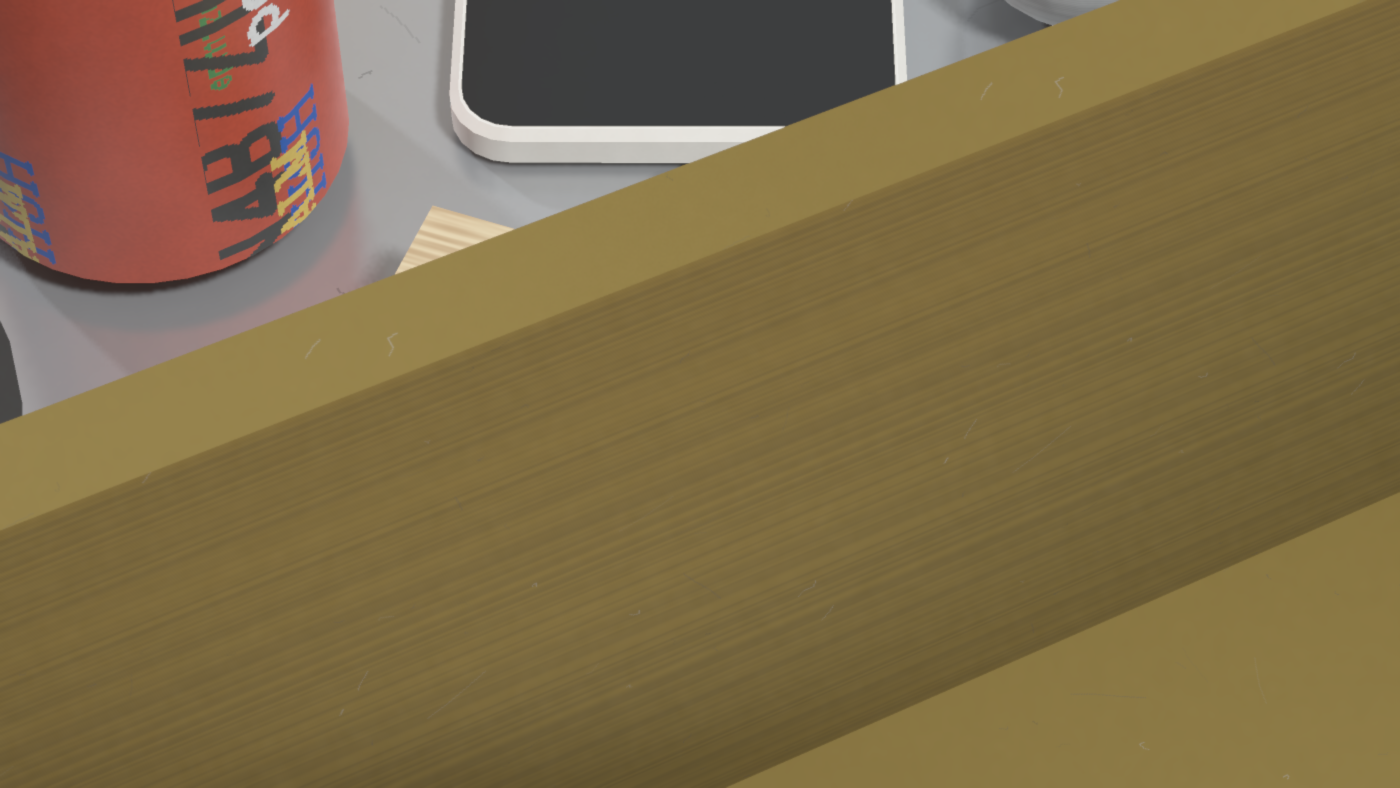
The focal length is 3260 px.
Question: point (451,637) further than 29 cm from cam
Write 1 for yes and 0 for no.
Answer: 1

Question: Depth of point (300,189) from the viewer? Reply in plain English.
Answer: The camera sees point (300,189) at a depth of 50.4 cm.

Question: Which of point (727,93) and point (972,402) is at the front, depth-wise? Reply in plain English.
Answer: Measured from the camera, the closer of point (727,93) and point (972,402) is point (972,402).

Question: Along the viewing direction, how far away is point (762,126)? Reply in plain English.
Answer: The camera sees point (762,126) at a depth of 51.8 cm.

Question: From the camera's point of view, is point (511,445) or point (623,75) farther away? Reply in plain English.
Answer: Of the pair point (623,75) and point (511,445), the one farther out is point (623,75).

